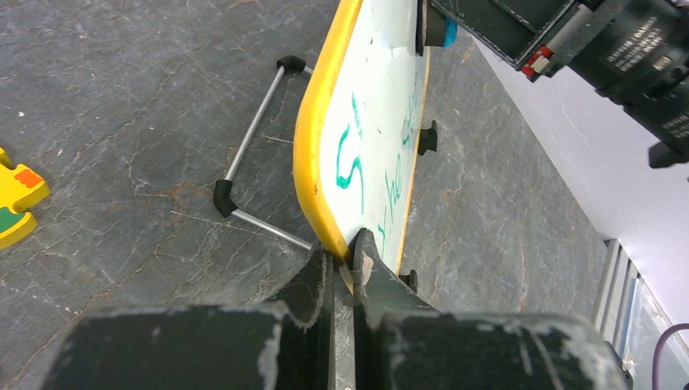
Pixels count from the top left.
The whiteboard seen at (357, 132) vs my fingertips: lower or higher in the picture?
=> The whiteboard seen at (357, 132) is higher in the picture.
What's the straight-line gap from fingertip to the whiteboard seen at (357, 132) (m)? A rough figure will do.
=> Around 0.05 m, I'd say.
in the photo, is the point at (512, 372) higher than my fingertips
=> No.
